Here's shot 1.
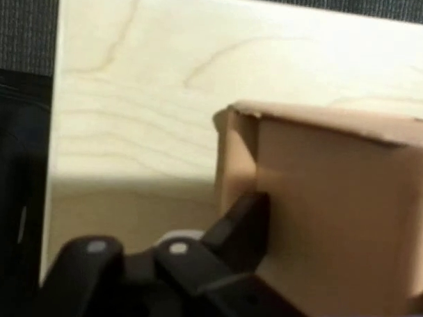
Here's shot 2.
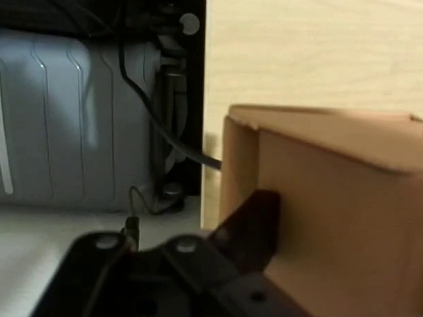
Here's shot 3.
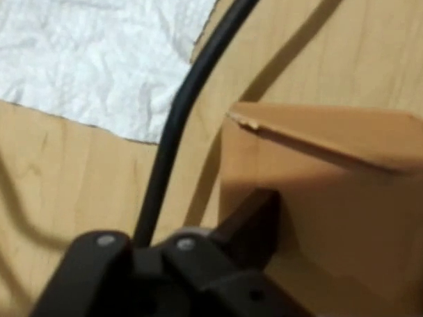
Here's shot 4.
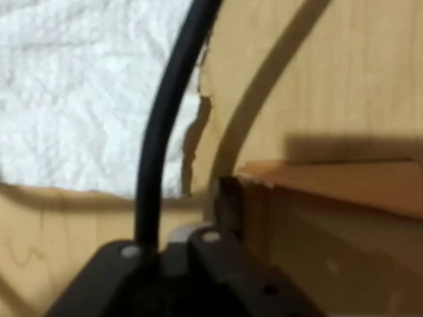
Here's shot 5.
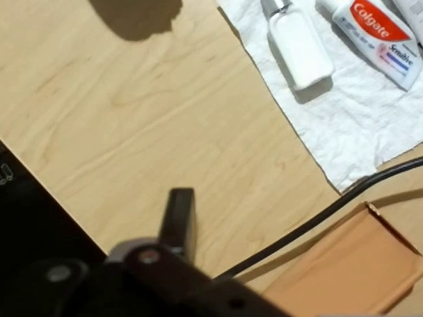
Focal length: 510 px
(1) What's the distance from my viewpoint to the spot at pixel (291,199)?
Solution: 39.9 cm from the camera.
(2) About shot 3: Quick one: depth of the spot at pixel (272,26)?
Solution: Estimated at 20.8 cm.
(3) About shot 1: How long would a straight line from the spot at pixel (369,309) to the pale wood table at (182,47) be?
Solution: Looks like 9.6 cm.
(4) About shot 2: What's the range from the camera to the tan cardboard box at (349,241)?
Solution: Looks like 14.3 cm.
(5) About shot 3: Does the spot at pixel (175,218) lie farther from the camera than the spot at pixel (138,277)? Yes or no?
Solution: yes
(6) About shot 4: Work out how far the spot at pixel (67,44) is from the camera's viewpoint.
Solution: 15.3 cm from the camera.
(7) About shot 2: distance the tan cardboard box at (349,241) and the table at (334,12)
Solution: It's about 20.4 cm.
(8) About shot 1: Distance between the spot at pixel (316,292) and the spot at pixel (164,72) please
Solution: My estimate is 8.3 cm.
